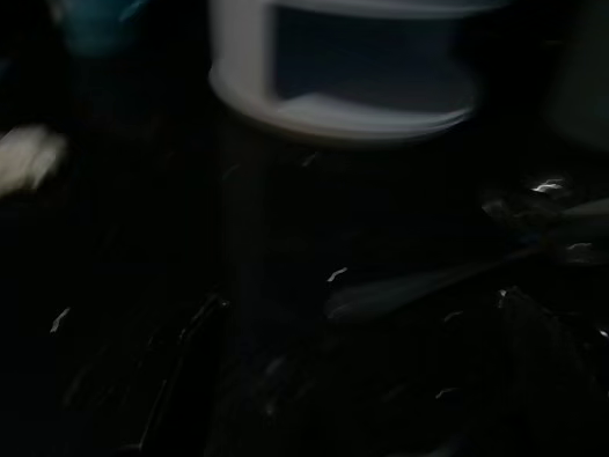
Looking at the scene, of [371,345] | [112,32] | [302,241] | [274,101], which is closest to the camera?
[371,345]

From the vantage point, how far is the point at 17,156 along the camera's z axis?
27.5 cm

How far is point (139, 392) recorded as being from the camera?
0.241 ft

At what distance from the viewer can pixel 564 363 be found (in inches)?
3.14

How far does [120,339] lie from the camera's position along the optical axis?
7.78 inches

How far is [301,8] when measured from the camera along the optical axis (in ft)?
0.999

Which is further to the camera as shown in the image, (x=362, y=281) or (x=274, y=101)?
(x=274, y=101)

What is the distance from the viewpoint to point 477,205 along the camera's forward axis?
29.1 centimetres

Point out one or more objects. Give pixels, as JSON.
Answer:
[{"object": "white container", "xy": [349, 48]}]

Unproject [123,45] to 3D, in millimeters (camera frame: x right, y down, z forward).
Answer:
(-173, -175, 459)

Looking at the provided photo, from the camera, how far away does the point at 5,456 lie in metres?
0.158

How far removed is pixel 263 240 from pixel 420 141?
16.5cm

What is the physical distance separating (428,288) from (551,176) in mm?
160

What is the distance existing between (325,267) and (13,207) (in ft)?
0.578

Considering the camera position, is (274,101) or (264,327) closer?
(264,327)

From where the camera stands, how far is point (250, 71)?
0.347 m

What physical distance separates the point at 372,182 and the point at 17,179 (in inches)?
8.26

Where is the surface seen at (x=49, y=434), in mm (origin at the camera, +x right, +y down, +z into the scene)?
(-89, 72, 164)
